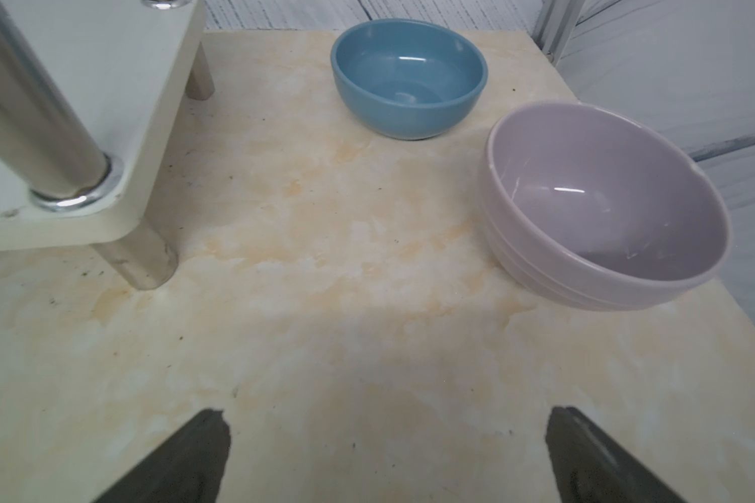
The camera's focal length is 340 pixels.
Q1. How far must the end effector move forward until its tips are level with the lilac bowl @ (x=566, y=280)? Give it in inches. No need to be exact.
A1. 2 in

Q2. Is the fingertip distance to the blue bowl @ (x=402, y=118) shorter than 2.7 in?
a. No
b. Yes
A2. a

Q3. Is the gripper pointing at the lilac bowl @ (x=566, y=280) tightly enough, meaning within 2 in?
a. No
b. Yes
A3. a

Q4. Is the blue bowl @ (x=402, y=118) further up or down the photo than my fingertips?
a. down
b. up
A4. b

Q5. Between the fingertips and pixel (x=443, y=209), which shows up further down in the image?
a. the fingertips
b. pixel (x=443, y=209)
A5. a

